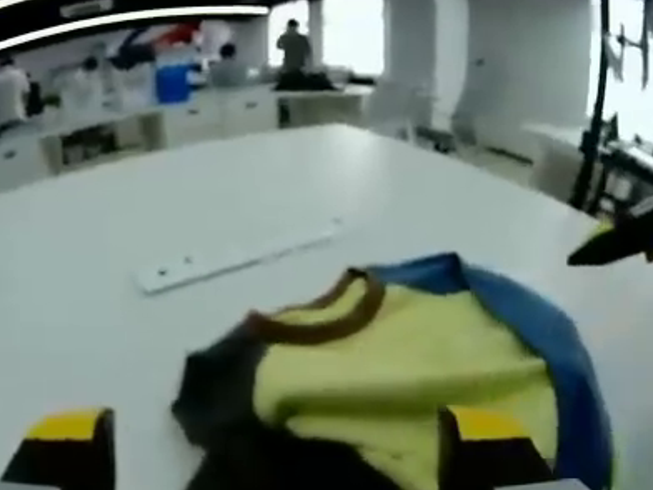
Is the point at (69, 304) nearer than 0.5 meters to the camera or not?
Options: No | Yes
Yes

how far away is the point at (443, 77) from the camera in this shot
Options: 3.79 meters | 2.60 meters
3.79 meters

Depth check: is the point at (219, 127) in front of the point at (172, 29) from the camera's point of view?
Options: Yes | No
Yes

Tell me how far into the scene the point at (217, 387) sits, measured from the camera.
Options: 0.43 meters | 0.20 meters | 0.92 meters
0.20 meters

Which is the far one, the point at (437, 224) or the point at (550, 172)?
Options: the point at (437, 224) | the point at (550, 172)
the point at (550, 172)

